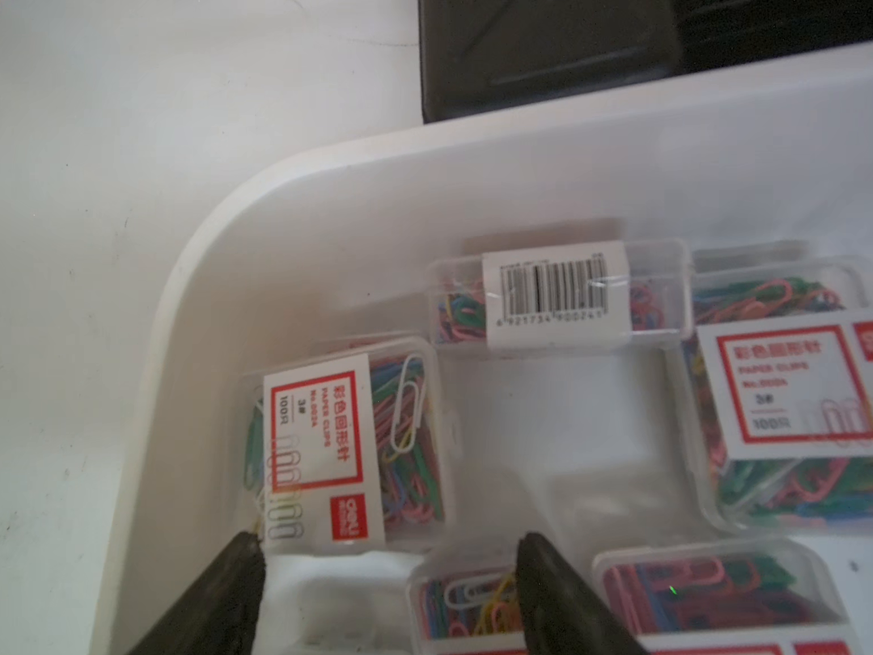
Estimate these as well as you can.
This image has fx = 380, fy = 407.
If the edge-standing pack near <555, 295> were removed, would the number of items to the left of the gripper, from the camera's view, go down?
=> No.
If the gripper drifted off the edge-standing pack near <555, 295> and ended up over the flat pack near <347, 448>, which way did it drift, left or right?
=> Left.
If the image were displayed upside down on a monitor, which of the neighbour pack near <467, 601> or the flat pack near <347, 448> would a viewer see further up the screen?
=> The neighbour pack.
